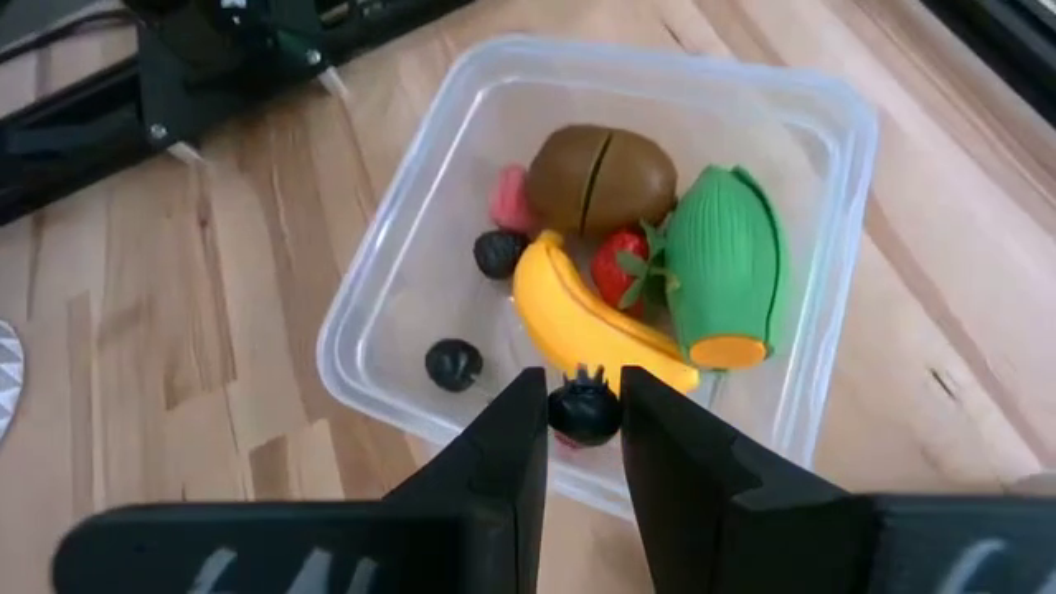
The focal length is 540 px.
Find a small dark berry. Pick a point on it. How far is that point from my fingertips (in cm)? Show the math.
Where the fingertips would meet: pixel (589, 389), depth ≈ 10.9 cm
Small dark berry: pixel (500, 246), depth ≈ 24.7 cm
Ahead = object depth - fingertip depth = 24.7 - 10.9 = 13.8 cm
Right of the fingertips ≈ -2.8 cm
Down from the fingertips ≈ -4.2 cm
Straight-line distance = sqrt(ahead^2 + right^2 + down^2) = sqrt(13.8^2 + (-2.8)^2 + (-4.2)^2) = 14.7 cm
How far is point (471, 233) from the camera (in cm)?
27.9
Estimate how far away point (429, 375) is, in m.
0.238
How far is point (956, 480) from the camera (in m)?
0.199
